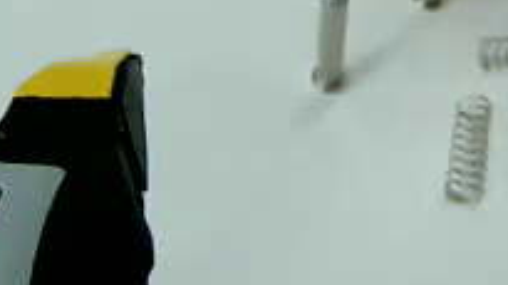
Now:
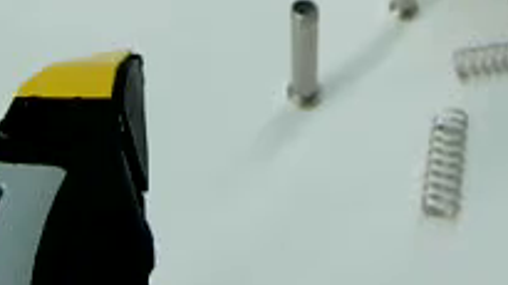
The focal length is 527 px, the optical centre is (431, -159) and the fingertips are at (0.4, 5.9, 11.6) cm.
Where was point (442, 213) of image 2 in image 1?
[465, 199]
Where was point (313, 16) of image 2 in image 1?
out of view
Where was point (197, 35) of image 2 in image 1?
[214, 28]
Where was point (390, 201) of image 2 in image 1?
[413, 187]
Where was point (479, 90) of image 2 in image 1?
[502, 80]
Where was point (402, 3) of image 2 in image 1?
out of view
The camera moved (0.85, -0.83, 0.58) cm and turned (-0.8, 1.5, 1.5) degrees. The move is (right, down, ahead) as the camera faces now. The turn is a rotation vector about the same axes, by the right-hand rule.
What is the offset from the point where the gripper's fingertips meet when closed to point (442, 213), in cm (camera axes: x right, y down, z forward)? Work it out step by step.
Same point in image 1: (465, 199)
Lens distortion: too large to triangulate
Depth ≈ 17.9 cm
Right of the camera ≈ 0.4 cm
Down from the camera ≈ 15.5 cm
Offset = (right, down, depth) - fingertips = (0.4, 15.5, 17.9) - (0.4, 5.9, 11.6) = (0.0, 9.6, 6.3) cm
Between the fingers? no
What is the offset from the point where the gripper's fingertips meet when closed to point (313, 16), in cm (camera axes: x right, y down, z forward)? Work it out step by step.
Same point in image 1: out of view, so can't triangulate
Depth ≈ 20.0 cm
Right of the camera ≈ -4.8 cm
Down from the camera ≈ 7.1 cm
Offset = (right, down, depth) - fingertips = (-4.8, 7.1, 20.0) - (0.4, 5.9, 11.6) = (-5.2, 1.2, 8.4) cm
Between the fingers? no
